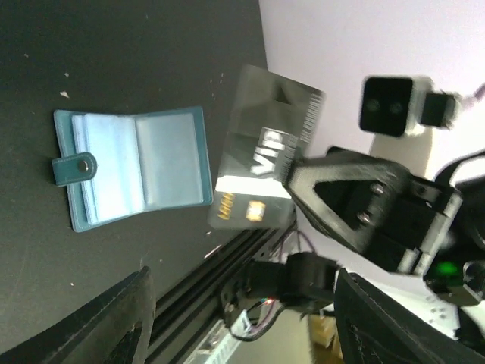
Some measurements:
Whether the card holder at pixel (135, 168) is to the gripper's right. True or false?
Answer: False.
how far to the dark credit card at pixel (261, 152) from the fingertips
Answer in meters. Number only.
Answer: 0.084
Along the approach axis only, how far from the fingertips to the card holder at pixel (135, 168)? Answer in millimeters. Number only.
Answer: 205
